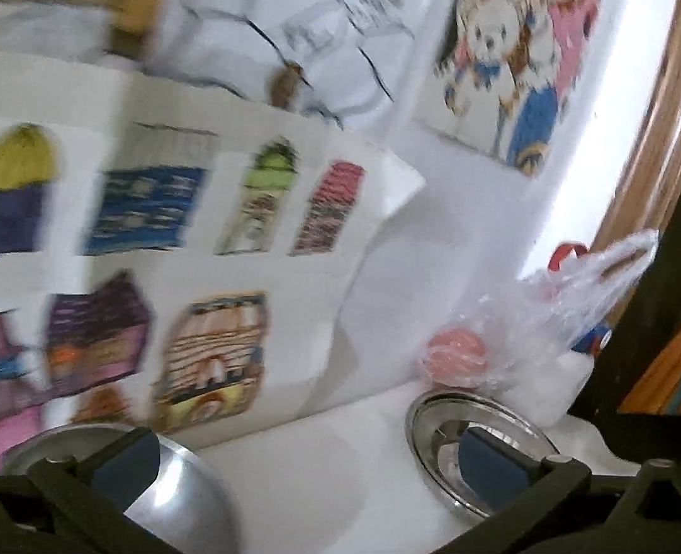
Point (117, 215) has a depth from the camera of 7.6 inches.
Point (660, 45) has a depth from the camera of 17.2 inches.
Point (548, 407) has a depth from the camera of 18.3 inches.
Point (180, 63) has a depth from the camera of 7.0 inches.
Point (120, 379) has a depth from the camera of 9.3 inches.
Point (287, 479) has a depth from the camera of 12.2 inches.
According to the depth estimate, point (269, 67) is 8.2 inches from the camera.
